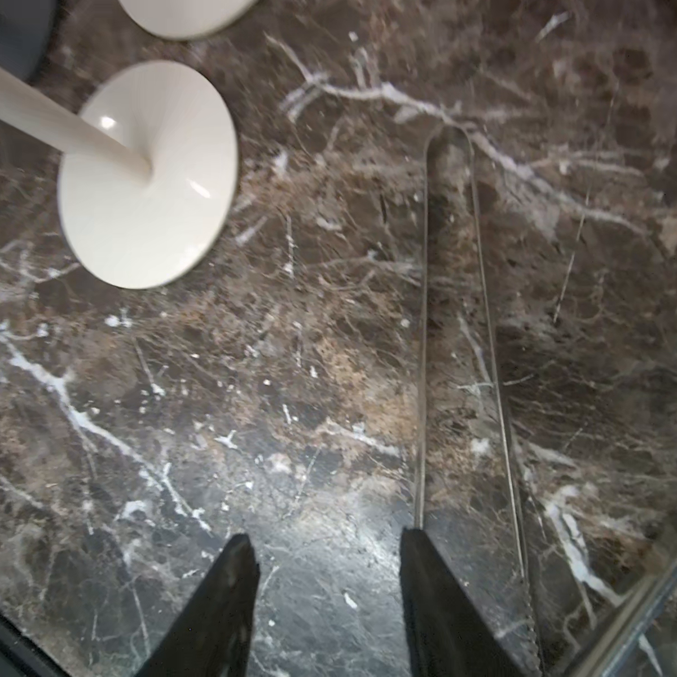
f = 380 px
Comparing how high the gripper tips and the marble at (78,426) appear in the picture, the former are lower.
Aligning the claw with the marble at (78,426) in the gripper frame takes 172 mm to the left and 80 mm down.
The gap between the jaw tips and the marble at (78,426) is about 237 mm.
